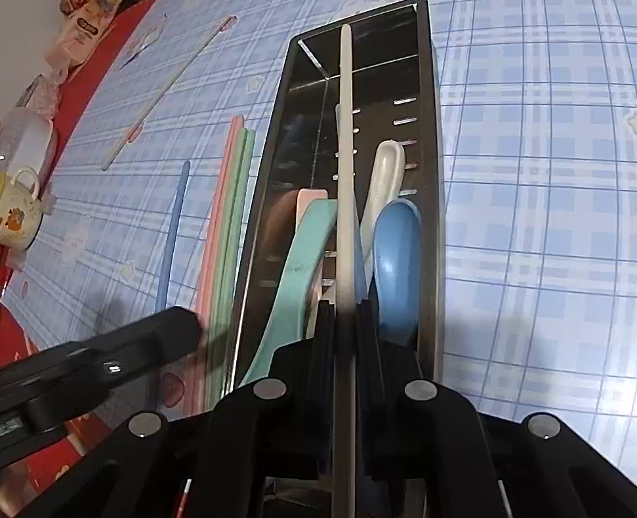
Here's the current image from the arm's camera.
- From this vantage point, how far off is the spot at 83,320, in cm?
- 33.5 cm
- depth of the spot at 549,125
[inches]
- 6.9 in
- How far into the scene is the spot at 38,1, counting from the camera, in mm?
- 648 mm
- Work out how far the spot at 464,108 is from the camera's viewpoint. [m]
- 0.207 m
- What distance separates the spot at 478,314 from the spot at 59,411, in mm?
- 167 mm
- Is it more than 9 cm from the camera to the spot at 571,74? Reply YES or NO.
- YES
